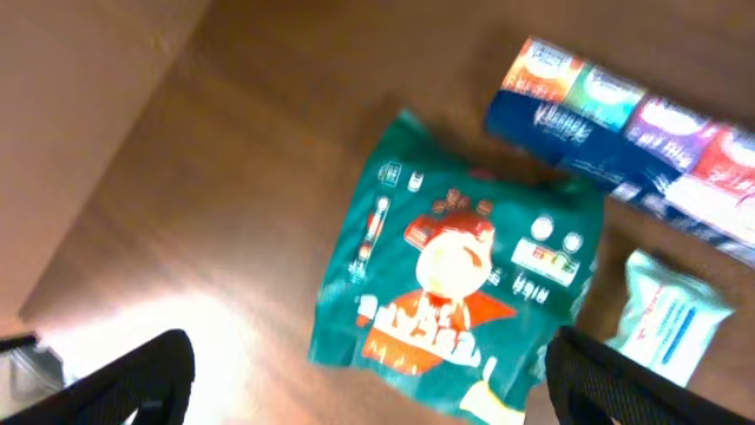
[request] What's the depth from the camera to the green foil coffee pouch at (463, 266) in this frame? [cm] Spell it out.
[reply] Twenty-nine centimetres
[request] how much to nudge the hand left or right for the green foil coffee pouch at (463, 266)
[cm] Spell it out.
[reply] Seven centimetres to the right
